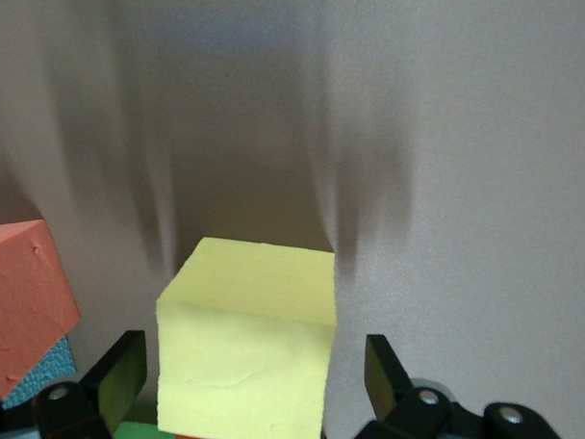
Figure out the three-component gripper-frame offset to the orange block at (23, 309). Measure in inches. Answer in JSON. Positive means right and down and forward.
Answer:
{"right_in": -4, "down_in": -1, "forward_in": 0}
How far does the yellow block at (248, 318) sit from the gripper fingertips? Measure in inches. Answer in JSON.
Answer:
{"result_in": 2}
